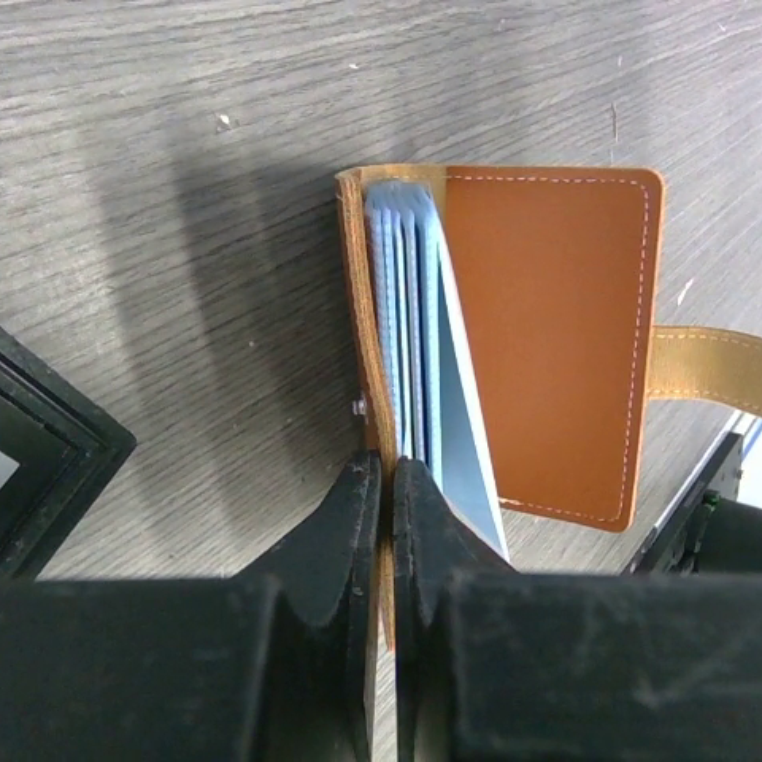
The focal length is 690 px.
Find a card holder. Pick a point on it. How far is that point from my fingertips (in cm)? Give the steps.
Where the fingertips would meet: at (380, 467), depth ≈ 14.9 cm
Card holder: at (551, 229), depth ≈ 17.0 cm
Forward = object depth - fingertip depth = 17.0 - 14.9 = 2.1 cm
Right of the fingertips ≈ 4.2 cm
Down from the fingertips ≈ -5.6 cm
Distance = √(forward² + right² + down²) = √(2.1² + 4.2² + (-5.6)²) = 7.3 cm
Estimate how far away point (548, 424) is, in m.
0.19
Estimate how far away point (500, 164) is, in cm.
24.0
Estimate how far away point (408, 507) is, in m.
0.11
